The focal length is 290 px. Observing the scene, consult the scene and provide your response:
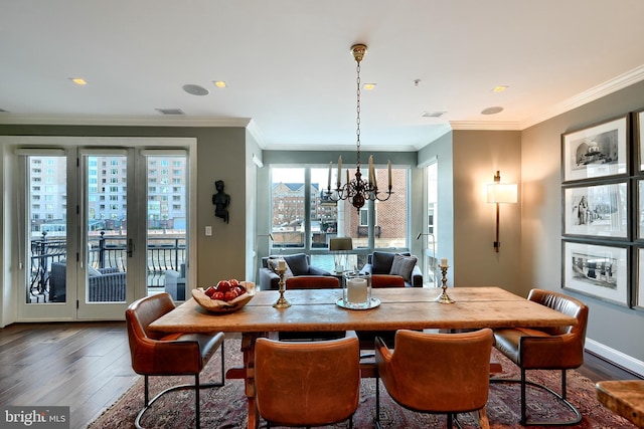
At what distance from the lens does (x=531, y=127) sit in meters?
3.89

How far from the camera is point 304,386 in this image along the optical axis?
1384 millimetres

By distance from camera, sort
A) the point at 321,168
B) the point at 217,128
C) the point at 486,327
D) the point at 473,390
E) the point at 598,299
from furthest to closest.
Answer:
the point at 321,168 → the point at 217,128 → the point at 598,299 → the point at 486,327 → the point at 473,390

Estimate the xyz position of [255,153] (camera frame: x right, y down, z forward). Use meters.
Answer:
(-1.08, -0.99, 4.73)

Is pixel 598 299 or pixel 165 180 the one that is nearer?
pixel 598 299

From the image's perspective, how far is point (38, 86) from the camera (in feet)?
9.59

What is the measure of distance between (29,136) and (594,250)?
6.82 metres

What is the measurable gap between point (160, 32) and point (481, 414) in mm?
3194

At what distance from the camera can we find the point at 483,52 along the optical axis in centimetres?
232

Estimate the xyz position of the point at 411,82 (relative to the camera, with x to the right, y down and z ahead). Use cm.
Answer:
(86, -128, 285)

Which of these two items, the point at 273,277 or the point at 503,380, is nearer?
the point at 503,380

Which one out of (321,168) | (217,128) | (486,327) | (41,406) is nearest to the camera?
(486,327)

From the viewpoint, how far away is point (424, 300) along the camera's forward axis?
2.20 m

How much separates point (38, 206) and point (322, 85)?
13.5 feet

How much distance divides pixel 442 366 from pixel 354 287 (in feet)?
2.39

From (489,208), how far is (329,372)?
11.8ft

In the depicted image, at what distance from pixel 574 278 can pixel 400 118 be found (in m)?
2.72

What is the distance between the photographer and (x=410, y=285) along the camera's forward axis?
13.5 ft

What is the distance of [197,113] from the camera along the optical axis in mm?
3680

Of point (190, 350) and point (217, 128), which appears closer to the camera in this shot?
point (190, 350)

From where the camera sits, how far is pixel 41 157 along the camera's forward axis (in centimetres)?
395

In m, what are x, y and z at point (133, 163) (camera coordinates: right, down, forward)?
(-2.54, -0.69, 3.96)

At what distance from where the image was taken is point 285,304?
2090mm
